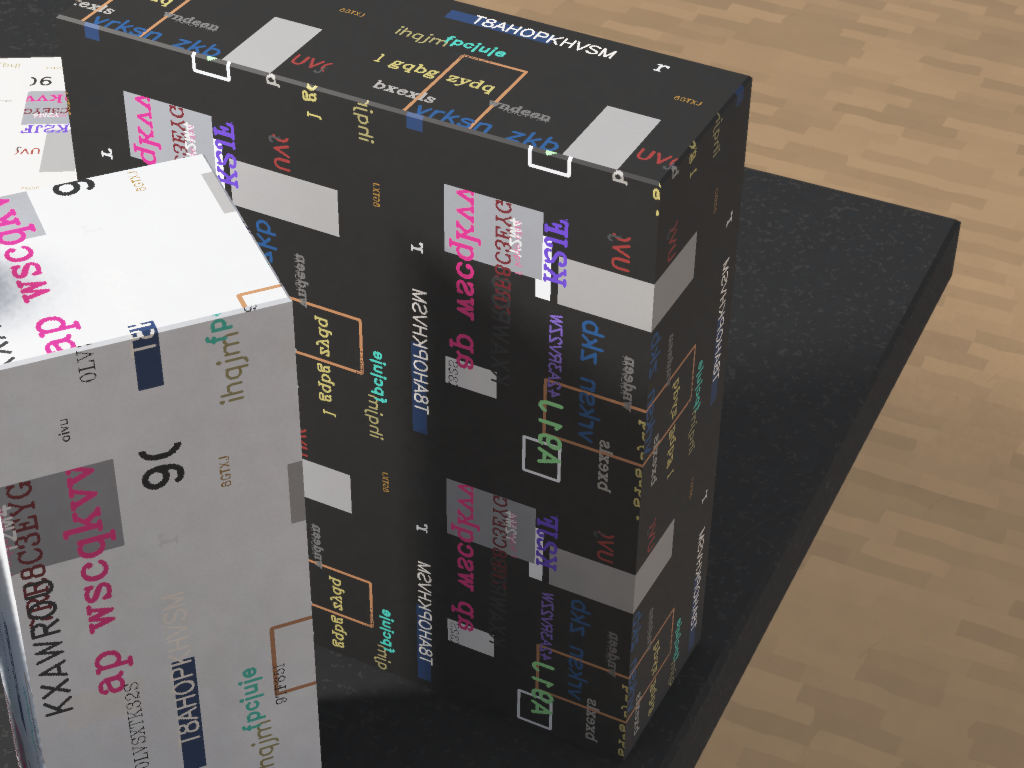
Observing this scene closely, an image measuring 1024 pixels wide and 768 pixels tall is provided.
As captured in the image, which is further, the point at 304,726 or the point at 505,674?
the point at 505,674

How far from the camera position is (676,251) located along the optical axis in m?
0.529

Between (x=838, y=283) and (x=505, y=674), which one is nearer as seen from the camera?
(x=505, y=674)

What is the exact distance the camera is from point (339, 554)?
0.633 metres

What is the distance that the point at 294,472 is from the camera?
1.656 feet

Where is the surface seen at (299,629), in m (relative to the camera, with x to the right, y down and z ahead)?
(-0.053, 0.061, 0.536)

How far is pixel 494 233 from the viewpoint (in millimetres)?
535

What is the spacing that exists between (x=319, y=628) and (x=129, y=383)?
0.203m

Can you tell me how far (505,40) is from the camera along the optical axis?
556 millimetres

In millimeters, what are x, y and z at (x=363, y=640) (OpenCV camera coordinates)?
(-45, 78, 650)

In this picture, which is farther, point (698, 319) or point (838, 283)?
point (838, 283)

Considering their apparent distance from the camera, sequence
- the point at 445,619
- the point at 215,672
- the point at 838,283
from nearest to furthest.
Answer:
1. the point at 215,672
2. the point at 445,619
3. the point at 838,283

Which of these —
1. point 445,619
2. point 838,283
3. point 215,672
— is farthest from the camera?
point 838,283

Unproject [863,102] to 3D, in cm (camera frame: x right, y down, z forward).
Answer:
(35.5, -28.4, 216.6)

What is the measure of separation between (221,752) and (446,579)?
3.74 inches

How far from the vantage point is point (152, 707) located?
531 mm

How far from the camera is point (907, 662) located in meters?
1.545

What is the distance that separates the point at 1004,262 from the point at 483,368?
57.45 inches

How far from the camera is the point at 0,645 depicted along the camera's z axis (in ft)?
1.867

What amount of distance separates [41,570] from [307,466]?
137 millimetres

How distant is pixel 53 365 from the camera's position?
459 millimetres

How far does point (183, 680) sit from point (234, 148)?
13.8 cm

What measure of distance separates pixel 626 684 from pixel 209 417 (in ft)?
0.576
